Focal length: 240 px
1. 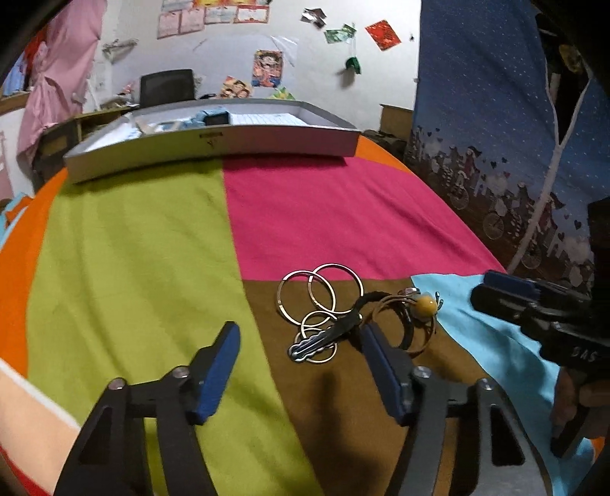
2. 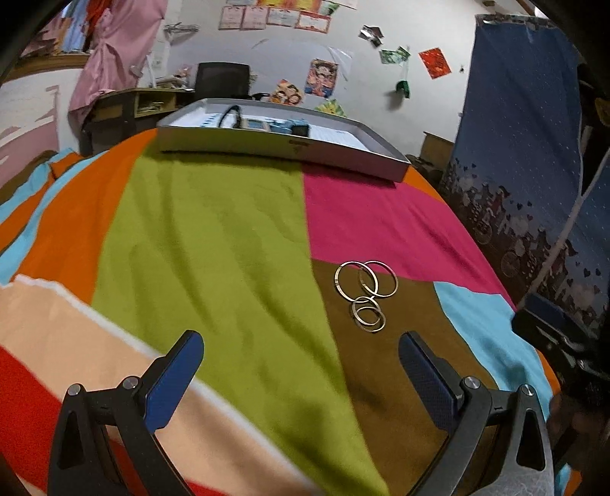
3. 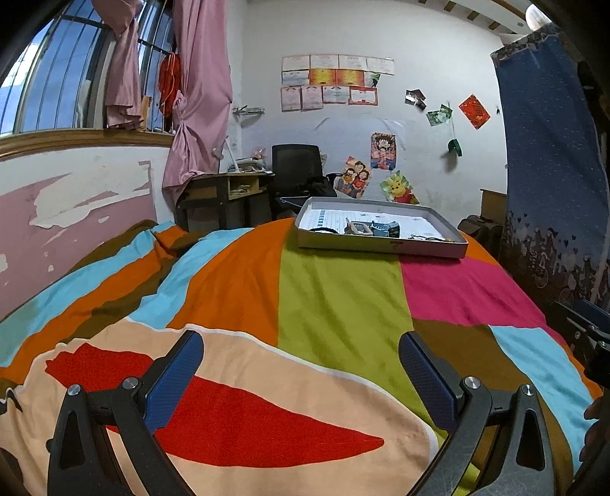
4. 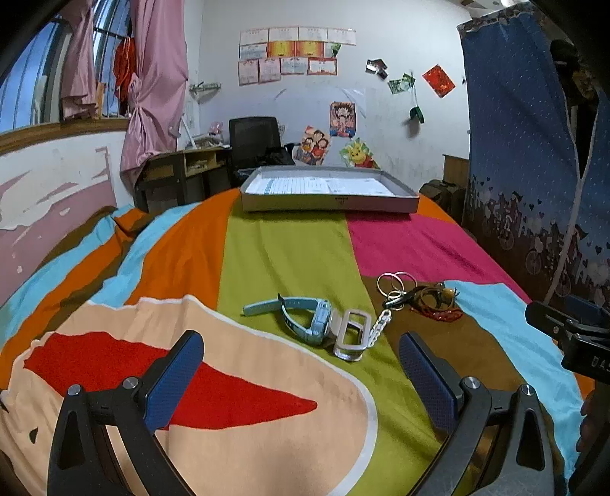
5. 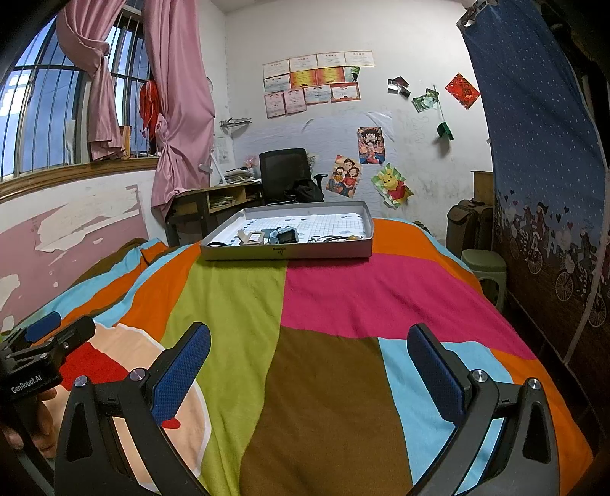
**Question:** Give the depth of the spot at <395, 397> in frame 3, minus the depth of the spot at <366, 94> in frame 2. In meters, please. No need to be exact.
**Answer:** -1.45 metres

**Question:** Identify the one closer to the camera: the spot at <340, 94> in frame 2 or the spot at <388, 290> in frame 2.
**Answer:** the spot at <388, 290> in frame 2

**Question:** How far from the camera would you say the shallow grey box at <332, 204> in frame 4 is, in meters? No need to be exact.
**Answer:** approx. 0.41 metres

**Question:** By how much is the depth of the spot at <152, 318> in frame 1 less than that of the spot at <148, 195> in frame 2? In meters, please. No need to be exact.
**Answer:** 0.07 metres

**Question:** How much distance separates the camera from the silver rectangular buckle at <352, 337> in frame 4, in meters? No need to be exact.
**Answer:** approx. 0.27 metres

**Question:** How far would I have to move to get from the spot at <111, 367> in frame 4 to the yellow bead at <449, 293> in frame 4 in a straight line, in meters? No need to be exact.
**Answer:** approx. 0.46 metres

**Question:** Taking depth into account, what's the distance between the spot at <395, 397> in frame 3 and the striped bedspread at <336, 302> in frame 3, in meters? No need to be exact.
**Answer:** approx. 0.17 metres

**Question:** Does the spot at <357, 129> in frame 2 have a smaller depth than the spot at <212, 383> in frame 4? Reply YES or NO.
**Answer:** NO

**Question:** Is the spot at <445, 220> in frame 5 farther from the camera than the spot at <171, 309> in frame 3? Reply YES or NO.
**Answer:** YES

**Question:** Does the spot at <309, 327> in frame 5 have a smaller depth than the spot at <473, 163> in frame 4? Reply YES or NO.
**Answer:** YES

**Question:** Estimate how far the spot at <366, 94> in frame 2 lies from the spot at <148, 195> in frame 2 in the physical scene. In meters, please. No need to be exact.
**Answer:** approx. 2.22 metres

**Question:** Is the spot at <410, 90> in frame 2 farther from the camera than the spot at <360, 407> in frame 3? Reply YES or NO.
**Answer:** YES

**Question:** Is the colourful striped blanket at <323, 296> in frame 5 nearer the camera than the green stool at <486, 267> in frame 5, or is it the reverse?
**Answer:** the colourful striped blanket

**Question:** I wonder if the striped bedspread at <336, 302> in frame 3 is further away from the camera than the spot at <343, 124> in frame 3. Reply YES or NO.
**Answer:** NO

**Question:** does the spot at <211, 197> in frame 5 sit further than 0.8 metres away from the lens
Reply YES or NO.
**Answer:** YES

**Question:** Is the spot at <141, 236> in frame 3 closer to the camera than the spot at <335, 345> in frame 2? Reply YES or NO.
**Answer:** NO

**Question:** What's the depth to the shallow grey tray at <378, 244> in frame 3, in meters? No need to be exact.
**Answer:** approx. 0.40 metres

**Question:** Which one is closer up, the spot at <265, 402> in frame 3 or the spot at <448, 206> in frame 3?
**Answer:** the spot at <265, 402> in frame 3

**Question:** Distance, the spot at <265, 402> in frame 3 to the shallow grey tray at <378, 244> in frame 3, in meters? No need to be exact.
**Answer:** approx. 0.31 metres

